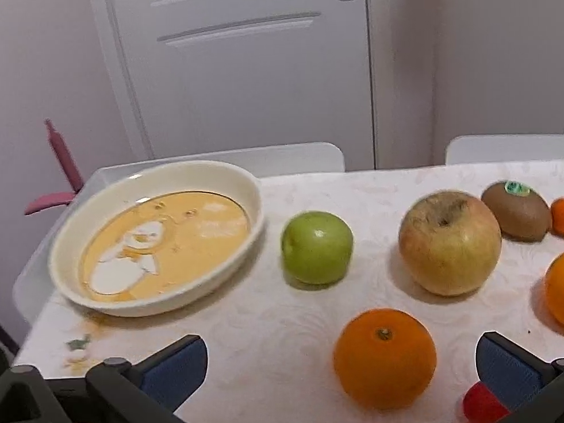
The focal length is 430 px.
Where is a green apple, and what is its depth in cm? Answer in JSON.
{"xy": [316, 246], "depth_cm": 29.7}
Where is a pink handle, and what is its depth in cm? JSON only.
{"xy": [64, 161], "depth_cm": 50.7}
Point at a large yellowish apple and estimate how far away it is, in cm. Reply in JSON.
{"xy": [449, 241], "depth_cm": 26.9}
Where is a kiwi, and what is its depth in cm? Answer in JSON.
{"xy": [515, 210], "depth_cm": 33.1}
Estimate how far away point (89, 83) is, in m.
1.053
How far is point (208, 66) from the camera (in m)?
1.182
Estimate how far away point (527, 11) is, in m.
0.527
